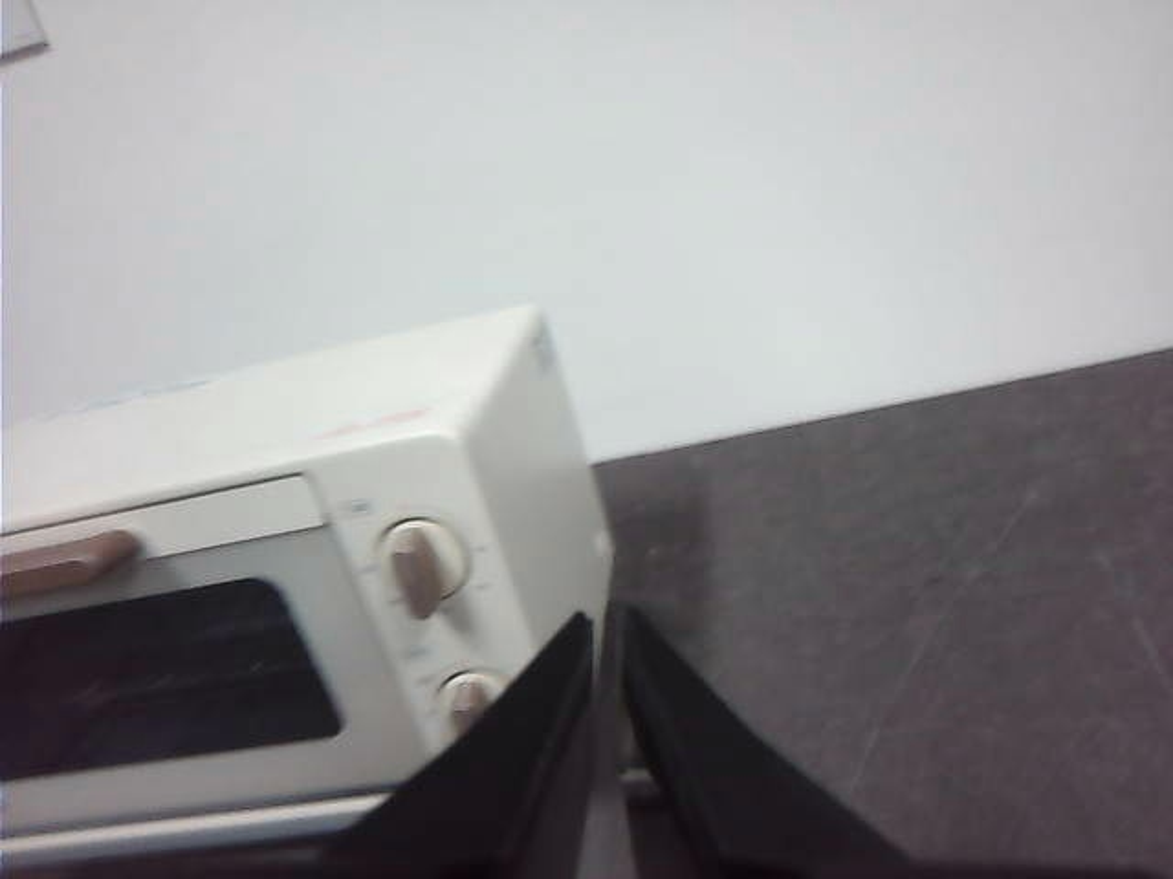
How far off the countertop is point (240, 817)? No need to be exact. Relative to the countertop, the height of point (240, 817) is 3 cm.
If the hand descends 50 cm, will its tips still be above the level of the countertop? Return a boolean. false
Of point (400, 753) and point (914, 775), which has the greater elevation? Of point (400, 753) and point (914, 775), point (400, 753) is higher.
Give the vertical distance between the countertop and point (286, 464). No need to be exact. Point (286, 464) is 20 cm above the countertop.
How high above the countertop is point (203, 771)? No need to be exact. Relative to the countertop, the height of point (203, 771) is 6 cm.
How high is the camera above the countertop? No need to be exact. The lens's height over the countertop is 30 cm.
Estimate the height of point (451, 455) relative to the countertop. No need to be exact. Relative to the countertop, the height of point (451, 455) is 19 cm.
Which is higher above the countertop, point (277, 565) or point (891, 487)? Of point (277, 565) and point (891, 487), point (277, 565) is higher.
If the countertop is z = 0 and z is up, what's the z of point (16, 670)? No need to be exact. Measured up from the countertop, point (16, 670) is at 8 cm.
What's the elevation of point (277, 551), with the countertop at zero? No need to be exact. Relative to the countertop, the height of point (277, 551) is 17 cm.
